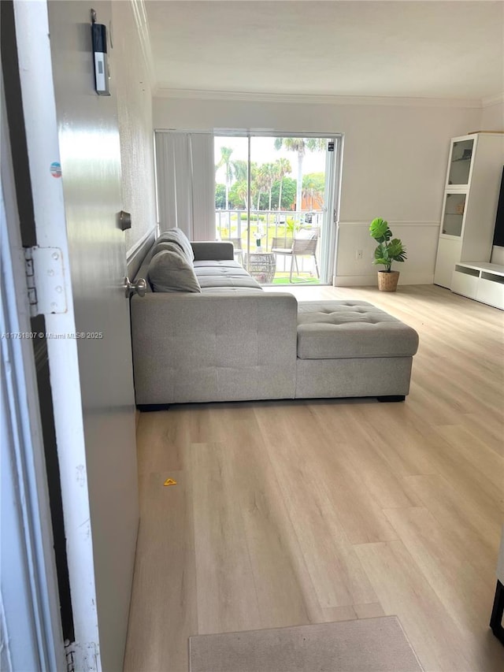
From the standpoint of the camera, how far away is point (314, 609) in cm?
133

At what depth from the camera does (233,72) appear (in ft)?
15.3

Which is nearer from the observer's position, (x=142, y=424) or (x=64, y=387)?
(x=64, y=387)

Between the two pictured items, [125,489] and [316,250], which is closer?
[125,489]

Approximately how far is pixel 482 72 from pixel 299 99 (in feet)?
6.55

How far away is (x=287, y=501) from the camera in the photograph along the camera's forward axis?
1.80m

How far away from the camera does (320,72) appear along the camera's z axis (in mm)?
4645

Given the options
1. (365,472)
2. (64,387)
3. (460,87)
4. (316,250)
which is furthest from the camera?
(316,250)

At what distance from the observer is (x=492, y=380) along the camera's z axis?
3070 mm

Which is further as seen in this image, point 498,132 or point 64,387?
point 498,132

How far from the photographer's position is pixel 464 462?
210 centimetres

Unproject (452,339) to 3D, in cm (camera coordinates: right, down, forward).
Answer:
(167, 3, 394)

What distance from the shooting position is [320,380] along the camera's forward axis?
2.67 meters

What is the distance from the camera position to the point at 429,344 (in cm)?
379

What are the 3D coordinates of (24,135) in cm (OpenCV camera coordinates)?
(-31, -27, 64)

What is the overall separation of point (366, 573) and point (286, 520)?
335 mm

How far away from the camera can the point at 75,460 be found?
770mm

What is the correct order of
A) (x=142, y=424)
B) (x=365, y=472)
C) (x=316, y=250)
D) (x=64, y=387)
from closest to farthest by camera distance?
(x=64, y=387) → (x=365, y=472) → (x=142, y=424) → (x=316, y=250)

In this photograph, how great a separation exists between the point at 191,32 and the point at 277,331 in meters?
2.53

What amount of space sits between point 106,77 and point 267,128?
520cm

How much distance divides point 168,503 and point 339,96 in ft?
17.8

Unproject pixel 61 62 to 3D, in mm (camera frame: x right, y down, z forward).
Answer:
(-274, -393, 682)

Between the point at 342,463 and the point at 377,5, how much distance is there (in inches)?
113
